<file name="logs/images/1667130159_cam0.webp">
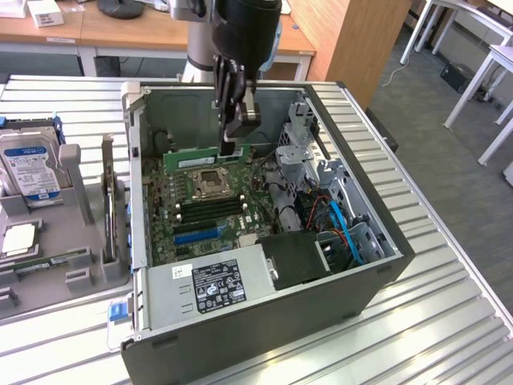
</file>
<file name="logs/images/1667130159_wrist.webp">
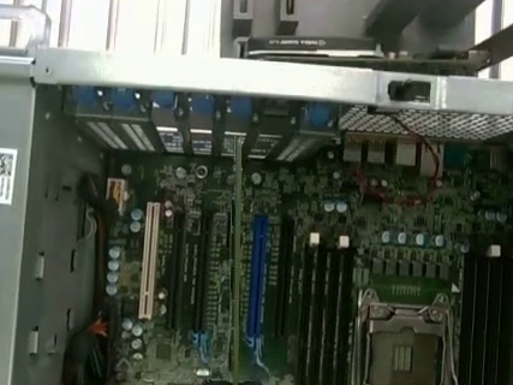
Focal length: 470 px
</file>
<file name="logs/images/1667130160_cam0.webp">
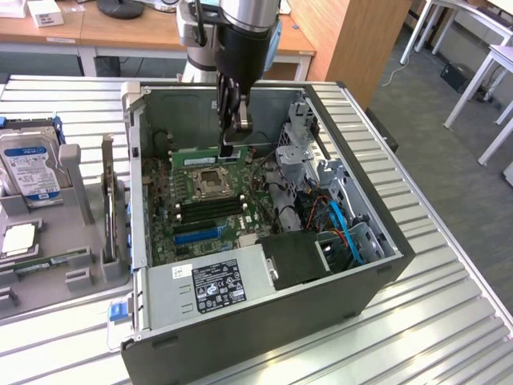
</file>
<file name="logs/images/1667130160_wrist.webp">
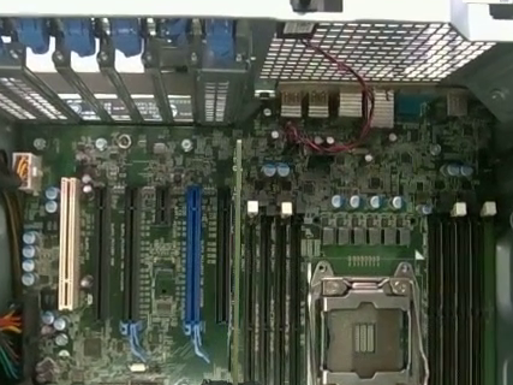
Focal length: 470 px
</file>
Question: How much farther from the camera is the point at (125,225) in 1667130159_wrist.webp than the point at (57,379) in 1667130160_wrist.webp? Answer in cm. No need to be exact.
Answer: 6 centimeters

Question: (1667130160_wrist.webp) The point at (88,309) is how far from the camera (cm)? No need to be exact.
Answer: roughly 30 centimeters

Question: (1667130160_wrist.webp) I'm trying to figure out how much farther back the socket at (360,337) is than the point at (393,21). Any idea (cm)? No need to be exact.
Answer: roughly 13 centimeters

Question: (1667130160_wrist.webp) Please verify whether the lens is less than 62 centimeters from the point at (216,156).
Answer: yep

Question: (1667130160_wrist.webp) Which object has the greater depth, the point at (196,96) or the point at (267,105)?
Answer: the point at (267,105)

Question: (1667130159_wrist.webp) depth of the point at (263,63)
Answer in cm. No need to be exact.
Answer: roughly 22 centimeters

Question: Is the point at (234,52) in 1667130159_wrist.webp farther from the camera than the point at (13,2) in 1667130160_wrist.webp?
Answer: yep

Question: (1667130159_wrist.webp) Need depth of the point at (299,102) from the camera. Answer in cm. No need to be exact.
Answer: roughly 26 centimeters

